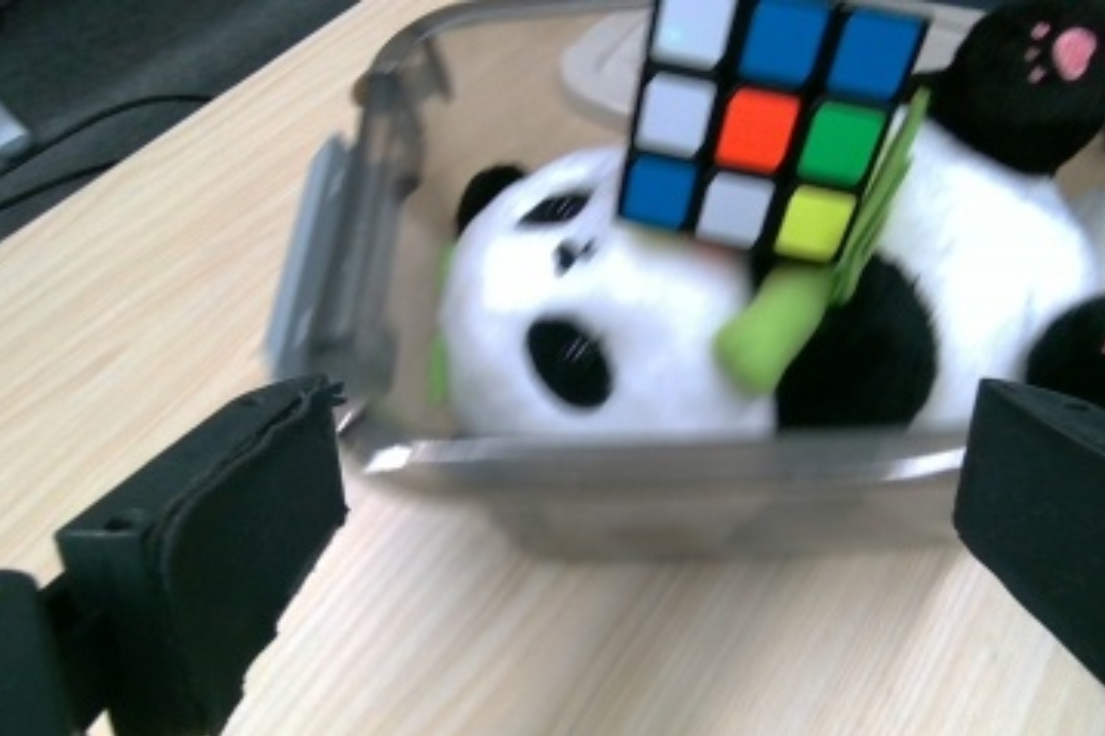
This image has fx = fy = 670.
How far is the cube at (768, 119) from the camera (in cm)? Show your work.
Actual size ≈ 5.4 cm
Edge pixels: (642, 93), (883, 144)
Size in the image = √((883 − 642)² + (144 − 93)²) = 246 px
Depth = focal length × actual size ÷ size in the image = 670 × 5.4 ÷ 246 = 14.7 cm
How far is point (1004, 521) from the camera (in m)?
0.08
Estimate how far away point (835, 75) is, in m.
0.14
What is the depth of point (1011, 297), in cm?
16.7
